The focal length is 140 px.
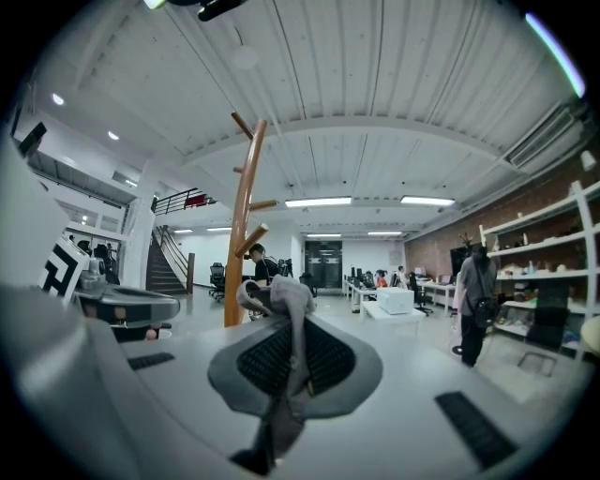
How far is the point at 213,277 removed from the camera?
383.4 centimetres

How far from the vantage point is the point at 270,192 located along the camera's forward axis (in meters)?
2.875

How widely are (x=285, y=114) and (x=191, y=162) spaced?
1.436 meters

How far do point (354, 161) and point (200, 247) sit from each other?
5.013m

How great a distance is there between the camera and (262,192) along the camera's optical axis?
9.386 ft

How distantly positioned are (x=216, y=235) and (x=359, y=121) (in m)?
4.652

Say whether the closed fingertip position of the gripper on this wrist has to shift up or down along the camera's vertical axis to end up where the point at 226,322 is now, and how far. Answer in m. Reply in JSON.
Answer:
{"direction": "down", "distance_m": 0.105}

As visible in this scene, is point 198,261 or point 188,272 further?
point 198,261

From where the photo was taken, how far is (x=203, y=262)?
4.141 metres

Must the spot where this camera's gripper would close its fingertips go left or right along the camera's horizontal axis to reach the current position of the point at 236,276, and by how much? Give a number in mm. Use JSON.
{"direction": "left", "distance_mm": 117}

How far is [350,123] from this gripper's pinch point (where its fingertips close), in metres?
1.697

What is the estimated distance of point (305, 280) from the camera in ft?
14.106

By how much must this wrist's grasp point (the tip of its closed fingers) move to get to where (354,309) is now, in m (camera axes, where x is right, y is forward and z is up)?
(1.418, 3.309, -1.760)

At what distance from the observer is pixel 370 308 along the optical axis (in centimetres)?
162.5

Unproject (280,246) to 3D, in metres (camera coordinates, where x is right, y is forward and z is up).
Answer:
(-0.629, 4.230, -0.137)

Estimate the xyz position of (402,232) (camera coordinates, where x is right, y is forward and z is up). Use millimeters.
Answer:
(3274, 4017, 310)

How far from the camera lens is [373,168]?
6.431ft

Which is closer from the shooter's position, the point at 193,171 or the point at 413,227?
the point at 193,171

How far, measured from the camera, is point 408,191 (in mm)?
2446

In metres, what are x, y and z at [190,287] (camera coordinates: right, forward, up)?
(-3.248, 3.421, -1.343)

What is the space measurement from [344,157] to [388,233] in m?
3.392

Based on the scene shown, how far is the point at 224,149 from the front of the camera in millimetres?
1423

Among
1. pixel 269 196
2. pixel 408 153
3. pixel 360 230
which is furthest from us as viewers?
pixel 360 230

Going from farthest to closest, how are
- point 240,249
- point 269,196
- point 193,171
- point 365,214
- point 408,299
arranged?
point 365,214
point 269,196
point 193,171
point 408,299
point 240,249

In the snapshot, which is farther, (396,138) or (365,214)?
(365,214)

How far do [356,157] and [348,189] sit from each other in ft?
2.996

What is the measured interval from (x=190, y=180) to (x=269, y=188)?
146.1cm
